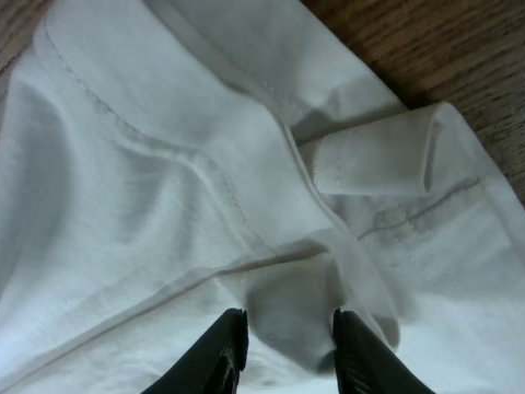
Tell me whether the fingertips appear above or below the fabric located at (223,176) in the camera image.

below

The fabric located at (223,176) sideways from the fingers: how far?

left by 1.9 centimeters

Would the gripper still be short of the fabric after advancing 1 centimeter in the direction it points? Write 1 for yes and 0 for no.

1

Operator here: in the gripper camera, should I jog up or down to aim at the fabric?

up

